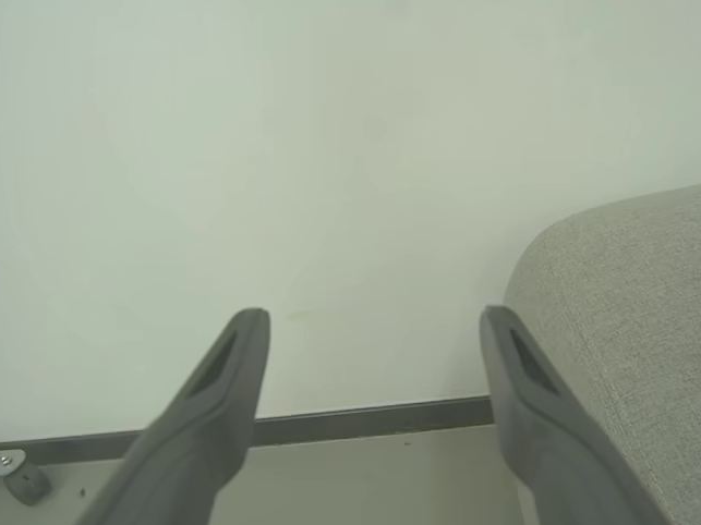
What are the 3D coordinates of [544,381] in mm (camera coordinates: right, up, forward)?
(33, -20, 85)

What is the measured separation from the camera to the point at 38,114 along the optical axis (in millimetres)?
553

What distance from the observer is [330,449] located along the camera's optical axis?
71.8 cm

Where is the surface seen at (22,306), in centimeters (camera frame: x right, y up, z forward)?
(-40.1, -5.5, 67.7)

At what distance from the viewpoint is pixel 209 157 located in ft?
1.81

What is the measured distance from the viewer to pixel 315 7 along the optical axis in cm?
47.1

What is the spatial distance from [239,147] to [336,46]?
0.14 meters

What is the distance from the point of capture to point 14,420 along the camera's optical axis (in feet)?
2.57

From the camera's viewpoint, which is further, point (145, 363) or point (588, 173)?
point (145, 363)

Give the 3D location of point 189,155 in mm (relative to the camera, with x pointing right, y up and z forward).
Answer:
(-158, 106, 553)

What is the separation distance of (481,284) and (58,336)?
53.3cm

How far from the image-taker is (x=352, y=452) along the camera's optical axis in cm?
70.2

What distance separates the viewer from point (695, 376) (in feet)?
0.82

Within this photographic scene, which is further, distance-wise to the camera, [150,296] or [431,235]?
[150,296]

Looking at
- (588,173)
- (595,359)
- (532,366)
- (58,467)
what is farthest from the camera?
(58,467)

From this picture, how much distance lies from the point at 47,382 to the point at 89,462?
150mm

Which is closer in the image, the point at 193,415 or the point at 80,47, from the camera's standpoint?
the point at 193,415

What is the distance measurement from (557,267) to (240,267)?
0.35m

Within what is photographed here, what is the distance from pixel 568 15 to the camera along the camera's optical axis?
1.453ft

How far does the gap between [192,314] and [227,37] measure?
31.5 centimetres

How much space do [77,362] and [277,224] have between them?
1.162ft

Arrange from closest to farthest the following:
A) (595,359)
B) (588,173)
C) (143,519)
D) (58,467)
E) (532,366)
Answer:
(143,519) → (532,366) → (595,359) → (588,173) → (58,467)

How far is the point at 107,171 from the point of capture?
574 mm
